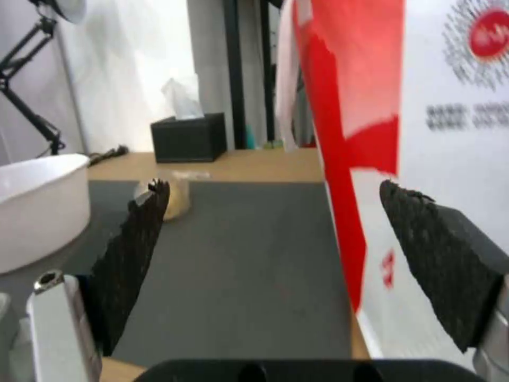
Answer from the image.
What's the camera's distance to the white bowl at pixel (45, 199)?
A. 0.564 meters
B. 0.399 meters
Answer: B.
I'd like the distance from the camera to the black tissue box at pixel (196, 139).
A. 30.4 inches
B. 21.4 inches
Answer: A.
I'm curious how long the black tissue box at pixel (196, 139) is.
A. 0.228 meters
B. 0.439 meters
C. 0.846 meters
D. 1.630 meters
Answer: A.
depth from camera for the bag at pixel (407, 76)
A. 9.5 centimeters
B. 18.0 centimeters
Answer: B.
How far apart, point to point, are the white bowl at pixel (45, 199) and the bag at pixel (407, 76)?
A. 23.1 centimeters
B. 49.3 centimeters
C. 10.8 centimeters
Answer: B.
